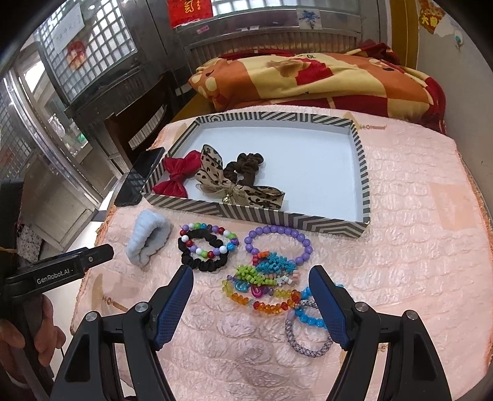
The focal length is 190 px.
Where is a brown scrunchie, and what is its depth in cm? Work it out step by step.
Location: (245, 164)
Edges: (230, 161), (256, 172)
Span in pixels = √((256 − 230)² + (172 − 161)²) = 28 px
True span ≈ 4.1 cm
Depth = focal length × true span ÷ span in pixels = 190 × 4.1 ÷ 28 = 27.8 cm
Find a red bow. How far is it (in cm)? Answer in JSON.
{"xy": [180, 169], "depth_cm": 29.7}
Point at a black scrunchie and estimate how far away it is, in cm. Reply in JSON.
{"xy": [209, 265], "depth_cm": 21.5}
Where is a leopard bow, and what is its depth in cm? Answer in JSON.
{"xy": [214, 184], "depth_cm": 26.0}
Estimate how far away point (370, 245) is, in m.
0.196
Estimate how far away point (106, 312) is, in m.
0.204
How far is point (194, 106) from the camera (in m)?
0.525
